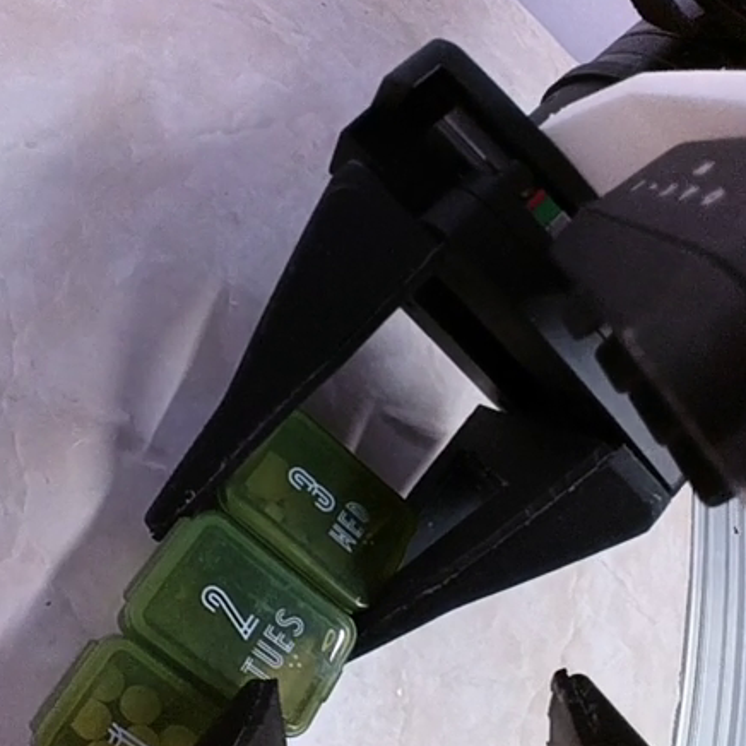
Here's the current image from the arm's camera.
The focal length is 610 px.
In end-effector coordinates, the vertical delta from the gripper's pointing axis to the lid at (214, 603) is 12 millimetres up.
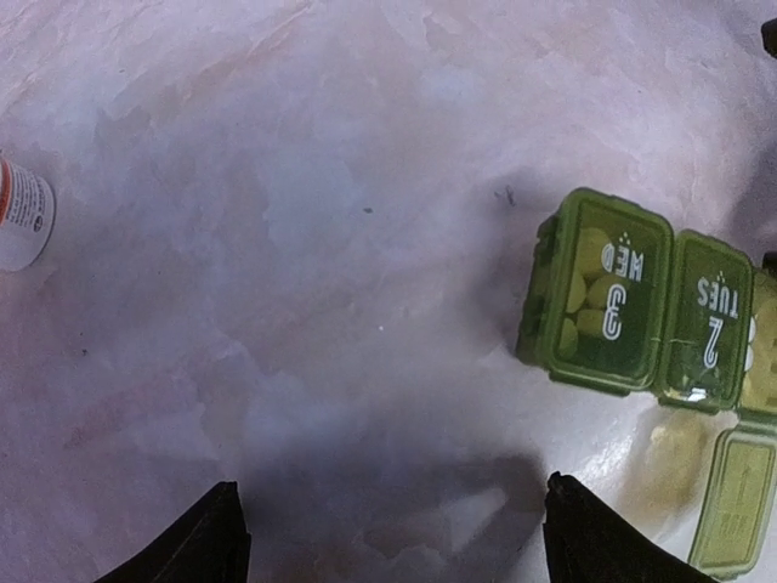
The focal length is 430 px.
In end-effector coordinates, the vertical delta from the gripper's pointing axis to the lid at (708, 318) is 46 millimetres up.
